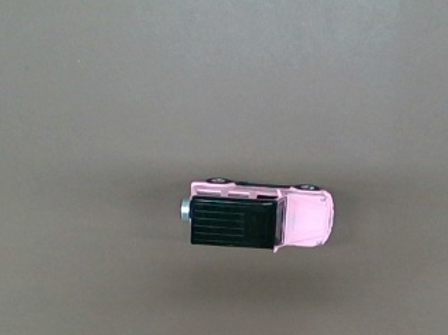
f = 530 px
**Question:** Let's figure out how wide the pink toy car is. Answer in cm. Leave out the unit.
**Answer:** 4.9

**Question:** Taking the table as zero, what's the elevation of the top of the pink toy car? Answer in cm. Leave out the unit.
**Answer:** 7.5

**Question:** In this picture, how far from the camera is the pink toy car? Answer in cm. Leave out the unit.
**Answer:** 41.2

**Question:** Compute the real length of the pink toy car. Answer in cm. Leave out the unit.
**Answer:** 12.1

